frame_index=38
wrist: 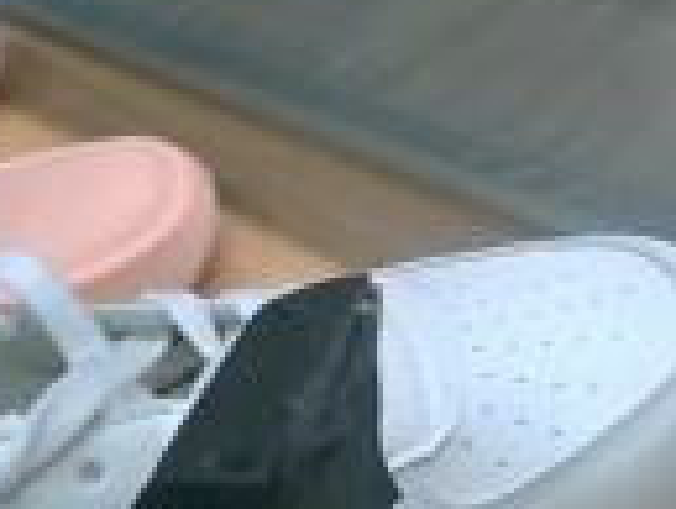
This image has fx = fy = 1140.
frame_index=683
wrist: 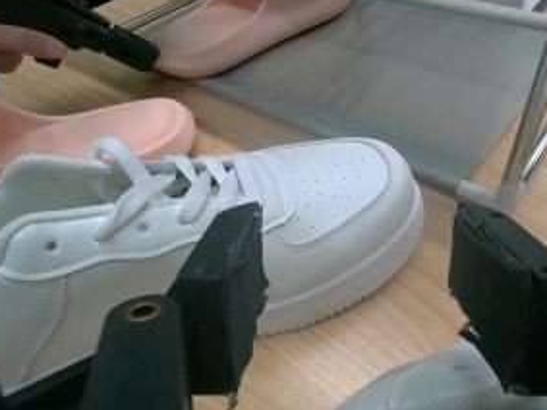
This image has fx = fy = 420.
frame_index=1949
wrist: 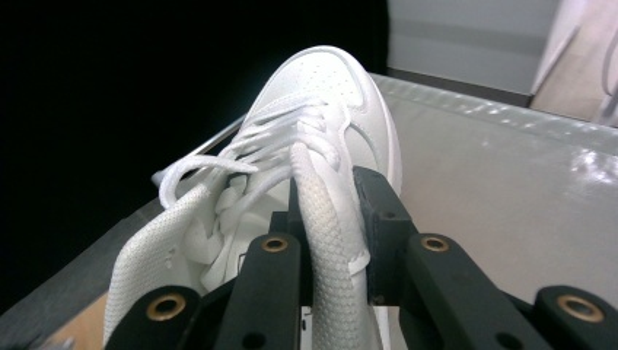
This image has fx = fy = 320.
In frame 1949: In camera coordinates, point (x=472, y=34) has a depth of 148 cm.
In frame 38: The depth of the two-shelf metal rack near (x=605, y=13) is 44 cm.
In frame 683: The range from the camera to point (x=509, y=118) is 31 cm.
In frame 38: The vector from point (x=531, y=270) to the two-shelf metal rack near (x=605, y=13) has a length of 22 cm.
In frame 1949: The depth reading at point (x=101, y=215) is 114 cm.
